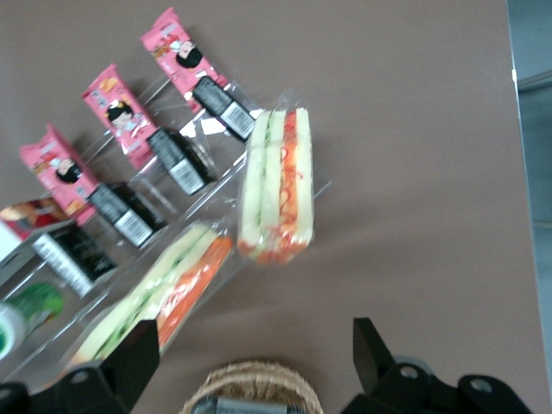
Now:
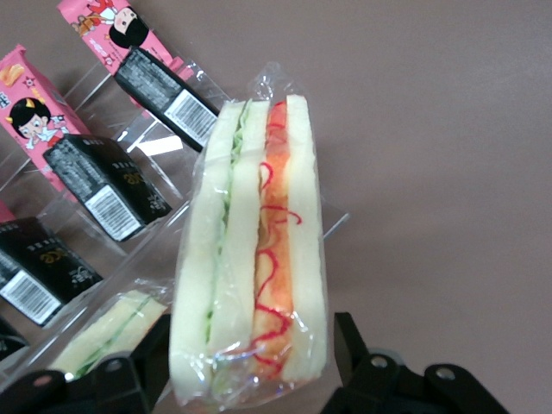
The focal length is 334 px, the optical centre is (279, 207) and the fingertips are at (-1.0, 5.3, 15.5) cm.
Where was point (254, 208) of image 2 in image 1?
[278, 170]
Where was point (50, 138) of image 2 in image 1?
[132, 128]
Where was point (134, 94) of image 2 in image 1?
[202, 104]
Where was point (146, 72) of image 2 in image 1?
[211, 91]
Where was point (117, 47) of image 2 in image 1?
[180, 68]
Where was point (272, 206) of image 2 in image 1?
[287, 169]
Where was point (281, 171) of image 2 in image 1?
[292, 152]
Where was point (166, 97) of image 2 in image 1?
[222, 106]
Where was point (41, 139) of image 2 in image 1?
[126, 129]
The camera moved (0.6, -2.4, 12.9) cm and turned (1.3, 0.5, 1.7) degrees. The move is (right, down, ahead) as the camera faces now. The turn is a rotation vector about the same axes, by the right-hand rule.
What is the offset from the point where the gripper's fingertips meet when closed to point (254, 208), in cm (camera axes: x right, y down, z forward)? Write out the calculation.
Same point in image 1: (278, 170)
Lens distortion: small
With the camera's turn undone = (278, 170) rotated by (-1.3, -0.5, -1.7) degrees = (274, 178)
Disparity in y = 178 - 208 = -30 px
Pixels from centre = 178 - 207 = -29 px
Depth = (focal length × move down - pixels from centre × move ahead) / disparity = (334 × (-2.4) - (-29) × 12.9) / (-30) = (-801.6 - (-374.1)) / (-30) = -427.5 / (-30) = 14.2 cm
Right of the camera = (x - centre x) × depth / focal length = (254 - 279) × 14.2 / 334 = -1.1 cm
Down from the camera = (y - centre y) × depth / focal length = (208 - 207) × 14.2 / 334 = 0.0 cm
From the fingertips = (right, down, depth) - fingertips = (-1.1, 0.0, 14.2) - (-1.0, 5.3, 15.5) = (-0.1, -5.3, -1.3) cm
If I closed now, would that point be between the fingertips? no
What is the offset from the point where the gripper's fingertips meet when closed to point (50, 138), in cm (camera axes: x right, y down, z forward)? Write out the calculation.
Same point in image 1: (132, 128)
Lens distortion: small
With the camera's turn undone = (132, 128) rotated by (-1.3, -0.5, -1.7) degrees = (127, 140)
Disparity in x = 127 - 50 = 77 px
Pixels from centre = 127 - 279 = -152 px
Depth = (focal length × move right - pixels from centre × move ahead) / disparity = (334 × 0.6 - (-152) × 12.9) / 77 = (200.4 - (-1960.8)) / 77 = 2161.2 / 77 = 28.1 cm
Right of the camera ≈ -19.6 cm
Down from the camera ≈ -5.9 cm
From the fingertips = (right, down, depth) - fingertips = (-19.6, -5.9, 28.1) - (-1.0, 5.3, 15.5) = (-18.6, -11.2, 12.6) cm
If I closed now, would that point be between the fingertips? no
